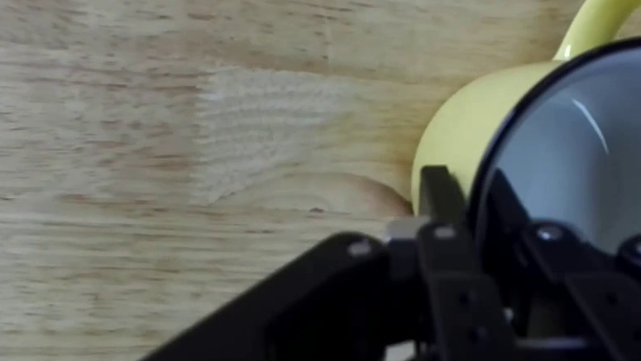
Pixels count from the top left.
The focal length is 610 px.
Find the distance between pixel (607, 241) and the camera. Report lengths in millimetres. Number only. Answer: 208
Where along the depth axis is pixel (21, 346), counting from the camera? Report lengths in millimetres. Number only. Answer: 229
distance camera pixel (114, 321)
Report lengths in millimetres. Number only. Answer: 230
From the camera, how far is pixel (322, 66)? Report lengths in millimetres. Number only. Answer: 217
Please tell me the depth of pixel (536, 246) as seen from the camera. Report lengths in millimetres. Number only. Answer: 123
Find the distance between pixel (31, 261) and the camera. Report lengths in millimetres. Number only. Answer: 223
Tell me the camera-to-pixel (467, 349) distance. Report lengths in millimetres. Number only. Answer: 87
